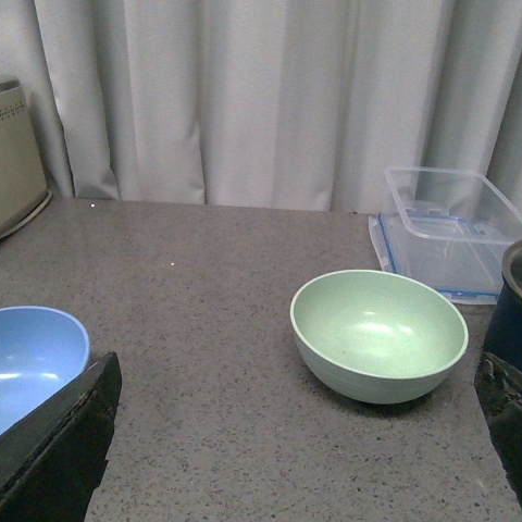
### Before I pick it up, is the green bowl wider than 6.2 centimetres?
yes

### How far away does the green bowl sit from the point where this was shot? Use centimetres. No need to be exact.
39 centimetres

